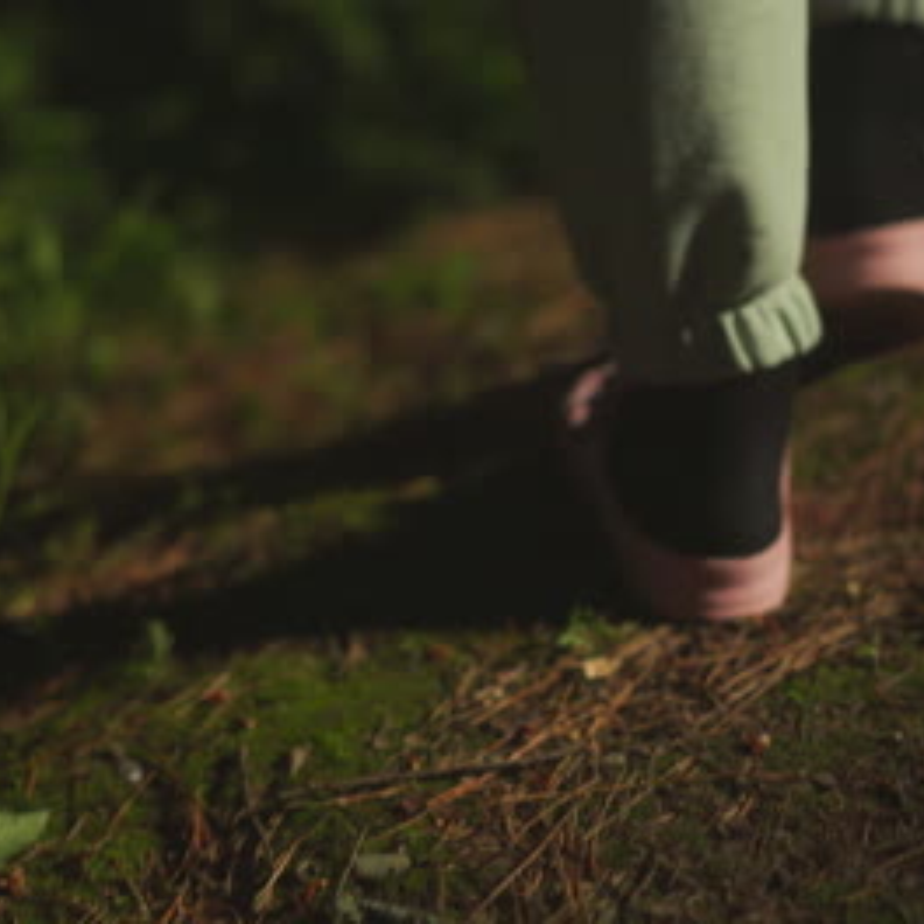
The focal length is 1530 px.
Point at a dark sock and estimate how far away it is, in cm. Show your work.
Position in the image: (869, 127)
Edges: (869, 22), (869, 225)
Size in the image = 225 - 22 = 203 px
Actual size: about 11.2 cm
Depth = focal length * actual size / size in the image = 1530 * 11.2 / 203 = 84.4 cm
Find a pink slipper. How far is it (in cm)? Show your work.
Position in the image: (656, 561)
Edges: (565, 400), (754, 617)
Size in the image = sqrt((754 - 565)^2 + (617 - 400)^2) = 288 px
Actual size: about 15.4 cm
Depth = focal length * actual size / size in the image = 1530 * 15.4 / 288 = 81.8 cm
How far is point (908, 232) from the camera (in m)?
0.833
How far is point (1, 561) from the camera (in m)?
1.003
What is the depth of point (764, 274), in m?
0.716
